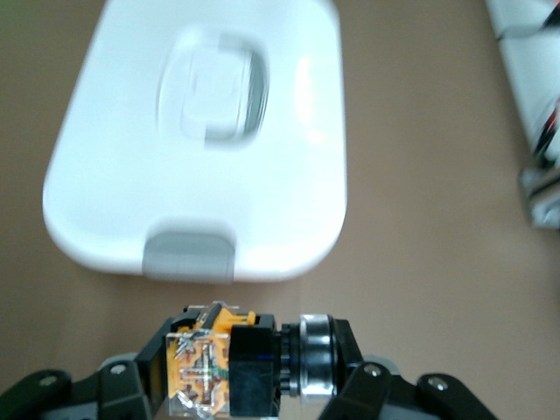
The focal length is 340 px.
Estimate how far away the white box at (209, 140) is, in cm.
28.3
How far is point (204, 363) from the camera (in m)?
0.122
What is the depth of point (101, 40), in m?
0.319
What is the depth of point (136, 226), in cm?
24.7
